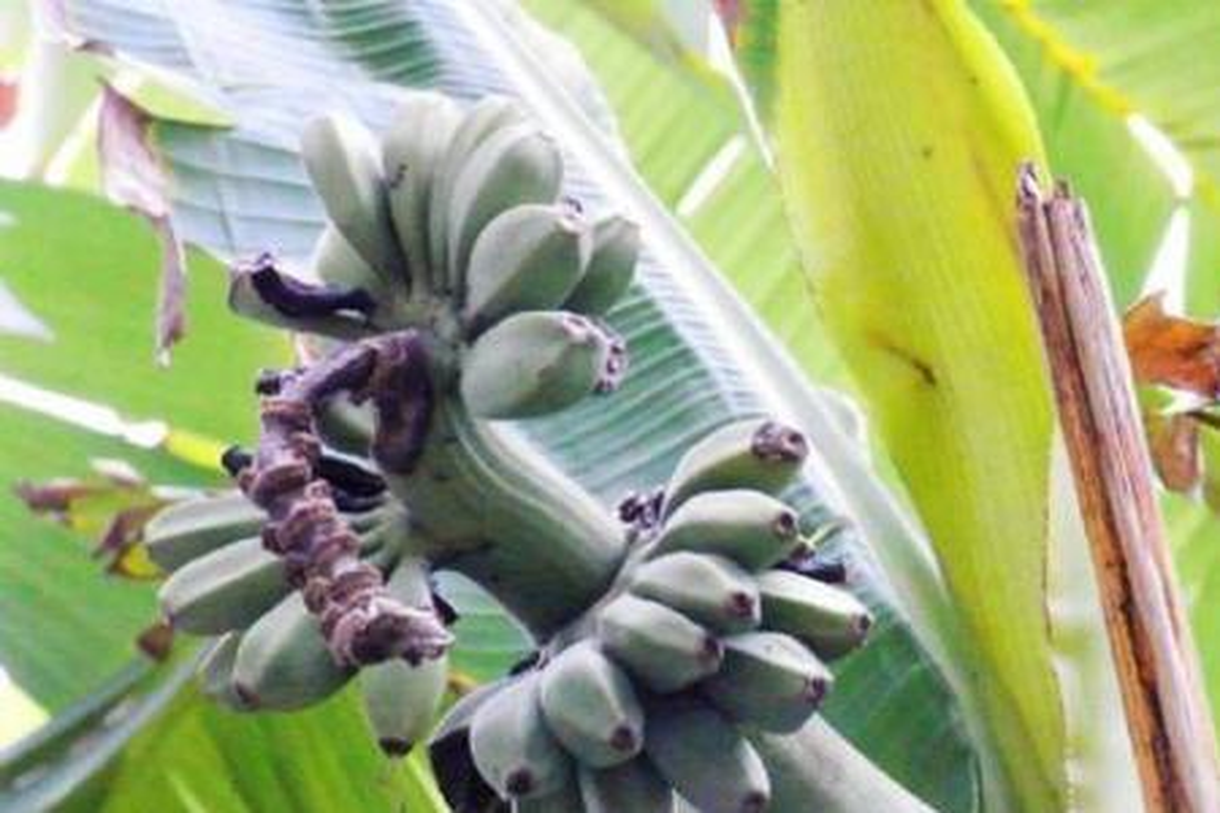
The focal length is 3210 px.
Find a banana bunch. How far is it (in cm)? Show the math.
Pixel: (459, 256)
Edges: (307, 169), (622, 342)
Apparent span = √((622 − 307)² + (342 − 169)²) = 359 px
Real span ≈ 18.4 cm
Distance from the camera = focal length × real span ÷ apparent span = 3210 × 18.4 ÷ 359 = 164.5 cm
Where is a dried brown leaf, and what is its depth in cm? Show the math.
Pixel: (145, 199)
Edges: (107, 85), (180, 337)
Apparent span = √((180 − 107)² + (337 − 85)²) = 262 px
Real span ≈ 17.8 cm
Distance from the camera = focal length × real span ÷ apparent span = 3210 × 17.8 ÷ 262 = 218.1 cm
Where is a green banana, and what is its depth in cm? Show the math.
Pixel: (418, 177)
Edges: (418, 291), (421, 93)
Apparent span = √((421 − 418)² + (291 − 93)²) = 198 px
Real span ≈ 10.5 cm
Distance from the camera = focal length × real span ÷ apparent span = 3210 × 10.5 ÷ 198 = 170.2 cm
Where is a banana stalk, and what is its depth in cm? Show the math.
Pixel: (511, 521)
Edges: (427, 445), (595, 600)
Apparent span = √((595 − 427)² + (600 − 445)²) = 229 px
Real span ≈ 11.6 cm
Distance from the camera = focal length × real span ÷ apparent span = 3210 × 11.6 ÷ 229 = 162.6 cm
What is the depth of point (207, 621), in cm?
162.0
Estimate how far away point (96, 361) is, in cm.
245.5
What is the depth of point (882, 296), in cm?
203.7
